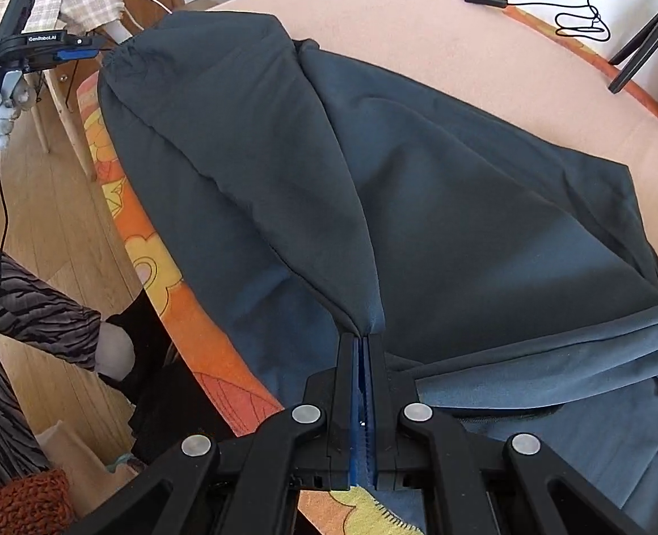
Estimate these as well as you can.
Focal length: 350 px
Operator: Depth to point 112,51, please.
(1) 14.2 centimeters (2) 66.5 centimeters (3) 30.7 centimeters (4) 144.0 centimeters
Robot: 3
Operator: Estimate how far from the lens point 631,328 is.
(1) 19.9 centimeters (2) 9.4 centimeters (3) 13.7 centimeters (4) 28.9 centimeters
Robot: 3
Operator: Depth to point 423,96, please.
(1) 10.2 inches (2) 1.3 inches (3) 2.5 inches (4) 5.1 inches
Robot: 1
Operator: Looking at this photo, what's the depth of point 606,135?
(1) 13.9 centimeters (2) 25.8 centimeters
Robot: 2
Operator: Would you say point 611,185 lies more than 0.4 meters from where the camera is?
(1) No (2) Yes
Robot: 1
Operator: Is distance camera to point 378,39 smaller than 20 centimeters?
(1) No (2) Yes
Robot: 1
